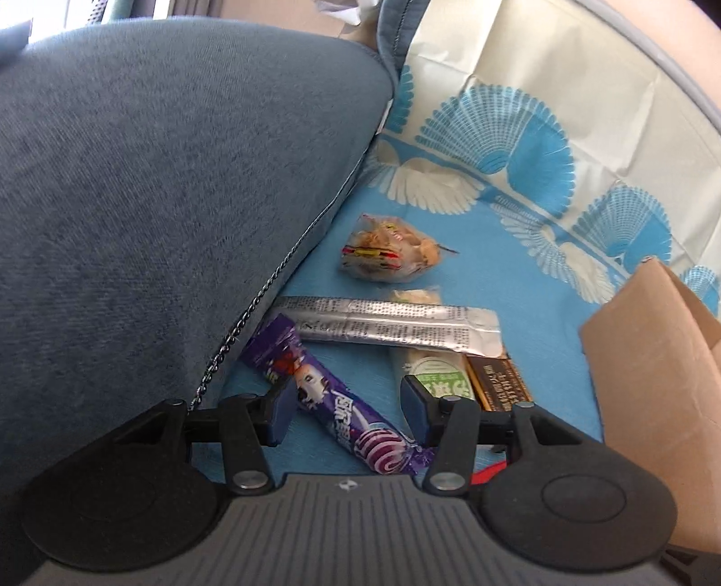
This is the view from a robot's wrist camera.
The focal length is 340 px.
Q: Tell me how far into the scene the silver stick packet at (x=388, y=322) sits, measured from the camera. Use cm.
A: The depth is 20.3 centimetres.
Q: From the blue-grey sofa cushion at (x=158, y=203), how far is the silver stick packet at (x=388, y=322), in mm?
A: I get 154 millimetres.
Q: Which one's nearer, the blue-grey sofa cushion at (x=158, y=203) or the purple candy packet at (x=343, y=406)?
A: the blue-grey sofa cushion
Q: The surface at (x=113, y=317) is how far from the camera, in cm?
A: It's 6.2 centimetres away.
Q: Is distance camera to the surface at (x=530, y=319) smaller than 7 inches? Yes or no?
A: no
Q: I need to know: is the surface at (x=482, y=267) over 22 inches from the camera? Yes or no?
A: no
